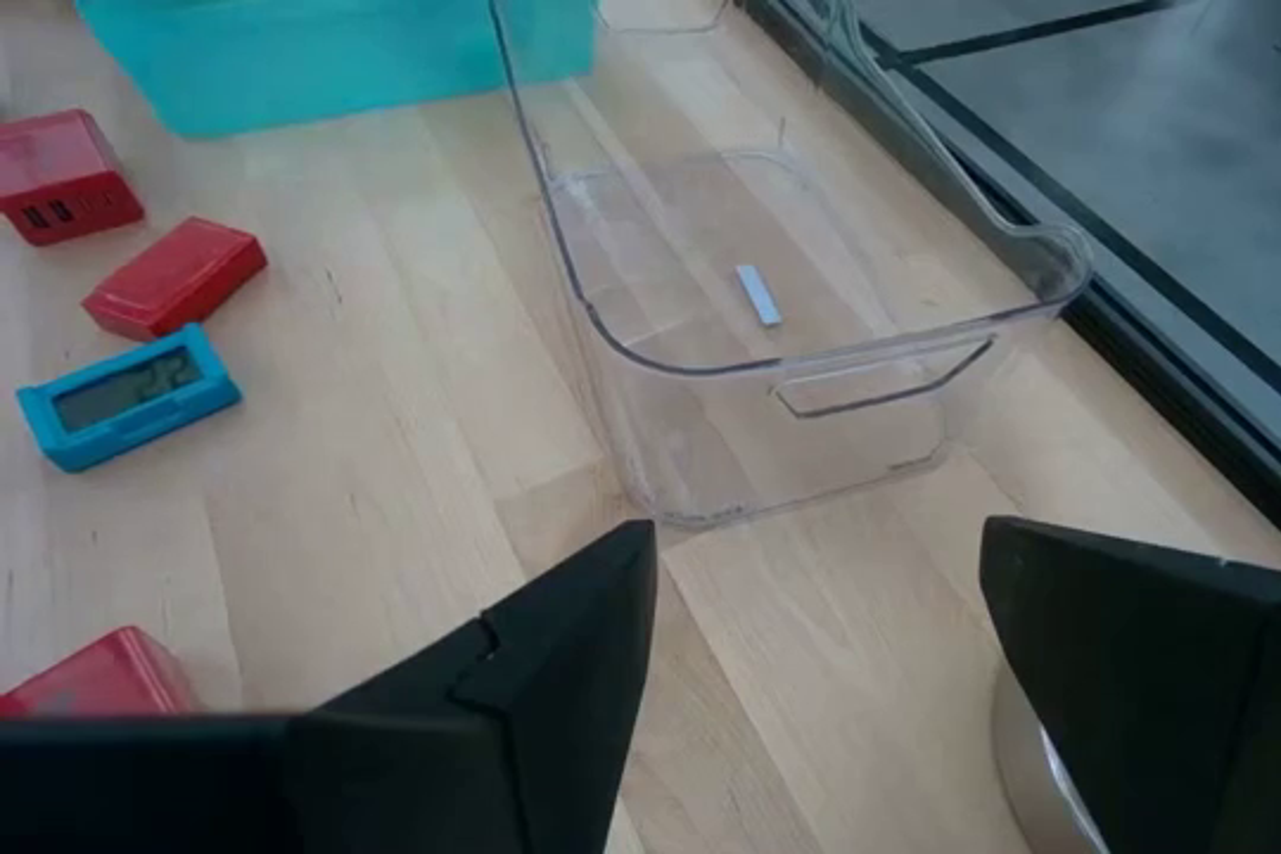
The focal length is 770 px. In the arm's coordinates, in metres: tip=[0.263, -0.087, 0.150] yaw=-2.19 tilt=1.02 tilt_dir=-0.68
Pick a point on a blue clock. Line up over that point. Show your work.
Blue clock: pixel (107, 406)
Where the gripper would land: (737, 807)
Gap right in the picture ≈ -0.244 m
Gap up in the picture ≈ 0.128 m
Picture right, in the arm's axes = (cos(yaw), sin(yaw)) = (cos(-2.19), sin(-2.19)) = (-0.580, -0.814)
Picture up, in the arm's axes = (-sin(yaw), cos(yaw)) = (0.814, -0.580)
Move = gap right × picture right + gap up × picture up = -0.244 × (-0.580, -0.814) + 0.128 × (0.814, -0.580) = (0.246, 0.124) m
Target = tip + move = (0.263, -0.087) + (0.246, 0.124) = (0.509, 0.037) m
Distance to move = √(0.246² + 0.124²) = 0.275 m
Already lined up (within 0.02 m)? 0.275 ≥ 0.02, so no
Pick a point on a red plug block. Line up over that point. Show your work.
Red plug block: pixel (65, 193)
Where the gripper would land: (737, 807)
Gap right in the picture ≈ -0.308 m
Gap up in the picture ≈ 0.235 m
Picture right, in the arm's axes = (cos(yaw), sin(yaw)) = (cos(-2.19), sin(-2.19)) = (-0.580, -0.814)
Picture up, in the arm's axes = (-sin(yaw), cos(yaw)) = (0.814, -0.580)
Move = gap right × picture right + gap up × picture up = -0.308 × (-0.580, -0.814) + 0.235 × (0.814, -0.580) = (0.370, 0.114) m
Target = tip + move = (0.263, -0.087) + (0.370, 0.114) = (0.633, 0.027) m
Distance to move = √(0.370² + 0.114²) = 0.387 m
Already lined up (within 0.02 m)? 0.387 ≥ 0.02, so no
